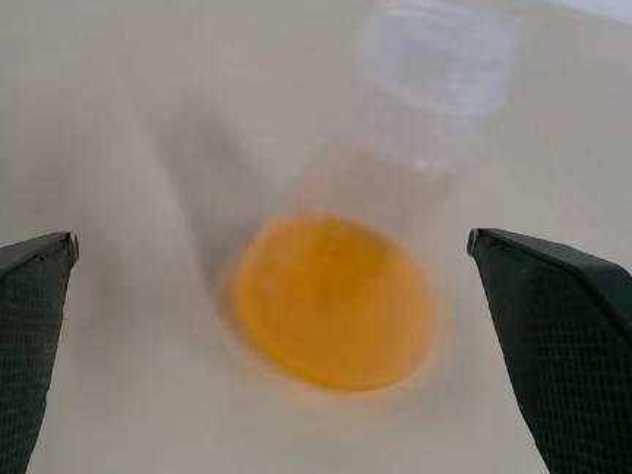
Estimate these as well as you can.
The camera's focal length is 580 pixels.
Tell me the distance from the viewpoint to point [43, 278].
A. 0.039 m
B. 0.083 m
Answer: B.
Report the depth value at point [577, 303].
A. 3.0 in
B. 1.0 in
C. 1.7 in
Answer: A.
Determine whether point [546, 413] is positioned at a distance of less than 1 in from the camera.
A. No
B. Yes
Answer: A.
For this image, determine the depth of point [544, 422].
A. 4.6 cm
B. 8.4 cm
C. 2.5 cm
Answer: B.
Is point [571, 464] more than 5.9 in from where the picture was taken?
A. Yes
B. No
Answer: B.
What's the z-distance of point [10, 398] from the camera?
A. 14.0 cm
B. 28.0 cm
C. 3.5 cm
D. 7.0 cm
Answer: D.
